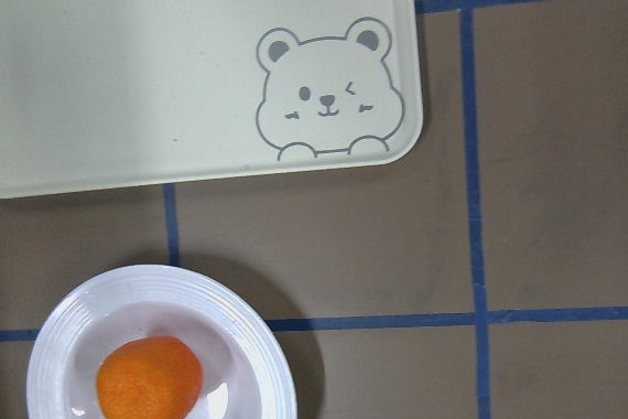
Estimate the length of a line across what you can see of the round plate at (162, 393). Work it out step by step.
Actual size ≈ 21.9 cm
Edges: (28, 400), (293, 388)
Size in pixels = sqrt((293 - 28)^2 + (400 - 388)^2) = 265 px
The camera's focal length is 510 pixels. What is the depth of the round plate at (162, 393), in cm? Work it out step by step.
Depth = focal length * actual size / size in pixels = 510 * 21.9 / 265 = 42.1 cm
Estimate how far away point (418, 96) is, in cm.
38.4
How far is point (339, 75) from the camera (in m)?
0.390
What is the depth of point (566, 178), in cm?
38.2
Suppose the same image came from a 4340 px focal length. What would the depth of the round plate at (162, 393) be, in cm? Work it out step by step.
Depth = focal length * actual size / size in pixels = 4340 * 21.9 / 265 = 358.7 cm
